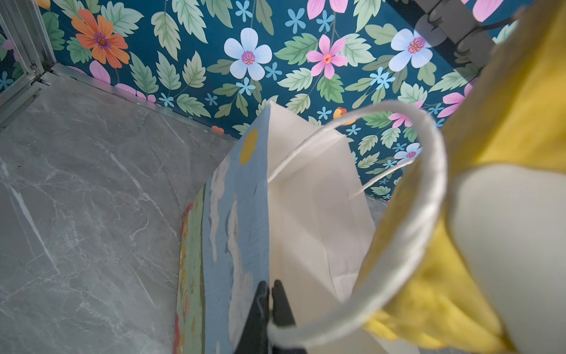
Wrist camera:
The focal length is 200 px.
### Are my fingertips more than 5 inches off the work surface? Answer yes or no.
Yes

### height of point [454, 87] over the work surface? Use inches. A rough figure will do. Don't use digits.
Thirteen inches

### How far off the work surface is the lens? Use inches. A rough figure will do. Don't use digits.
Fifteen inches

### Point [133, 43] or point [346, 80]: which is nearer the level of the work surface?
Point [133, 43]

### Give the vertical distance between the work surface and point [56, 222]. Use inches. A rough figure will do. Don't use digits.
Zero inches

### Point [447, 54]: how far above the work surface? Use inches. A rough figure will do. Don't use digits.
Fourteen inches

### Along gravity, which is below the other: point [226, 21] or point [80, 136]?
Point [80, 136]

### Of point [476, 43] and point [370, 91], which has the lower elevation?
Point [370, 91]

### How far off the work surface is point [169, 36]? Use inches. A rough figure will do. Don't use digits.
Six inches

